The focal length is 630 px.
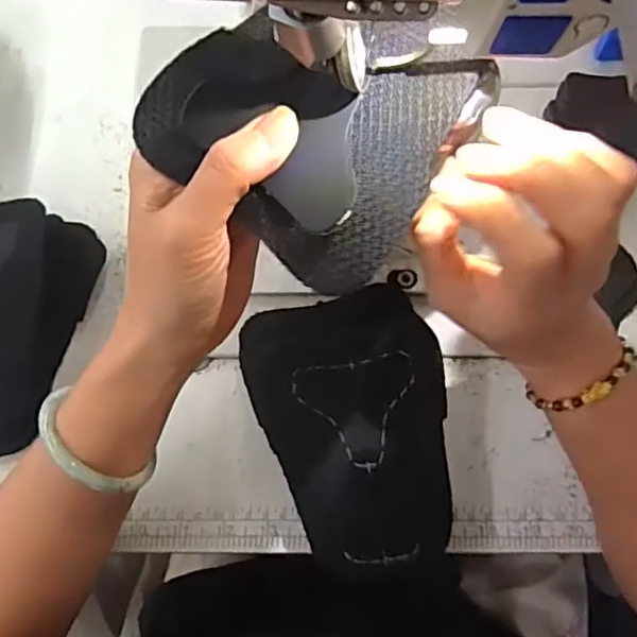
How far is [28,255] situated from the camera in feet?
1.16

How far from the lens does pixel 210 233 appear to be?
227mm

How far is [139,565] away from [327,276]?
46.1 centimetres

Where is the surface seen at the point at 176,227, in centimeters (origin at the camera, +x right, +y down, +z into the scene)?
(-5.1, -3.2, 22.4)

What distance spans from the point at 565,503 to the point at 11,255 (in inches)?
13.86

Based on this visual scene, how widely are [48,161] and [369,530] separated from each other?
1.060ft

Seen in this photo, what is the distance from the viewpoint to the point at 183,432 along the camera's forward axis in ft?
1.28

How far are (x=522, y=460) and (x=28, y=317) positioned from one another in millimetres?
301

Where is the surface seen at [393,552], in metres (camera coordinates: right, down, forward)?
(0.040, 0.127, 0.339)

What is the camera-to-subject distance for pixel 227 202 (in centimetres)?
22.4

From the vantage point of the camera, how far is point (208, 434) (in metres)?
0.39

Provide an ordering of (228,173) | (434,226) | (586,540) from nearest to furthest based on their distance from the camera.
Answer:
(228,173) < (434,226) < (586,540)

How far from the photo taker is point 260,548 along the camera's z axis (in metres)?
0.37

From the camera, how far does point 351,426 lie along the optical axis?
351mm

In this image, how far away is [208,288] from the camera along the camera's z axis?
23.9 cm

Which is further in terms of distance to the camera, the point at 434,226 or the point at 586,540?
the point at 586,540

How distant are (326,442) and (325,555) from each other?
0.197 feet

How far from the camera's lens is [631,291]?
0.39 metres

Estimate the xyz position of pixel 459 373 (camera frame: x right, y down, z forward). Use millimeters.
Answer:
(88, 34, 394)

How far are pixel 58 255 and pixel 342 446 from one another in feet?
0.64

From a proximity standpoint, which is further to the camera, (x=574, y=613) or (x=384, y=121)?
(x=574, y=613)

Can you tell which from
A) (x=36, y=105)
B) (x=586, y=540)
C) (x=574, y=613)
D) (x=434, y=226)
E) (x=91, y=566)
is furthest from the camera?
(x=574, y=613)
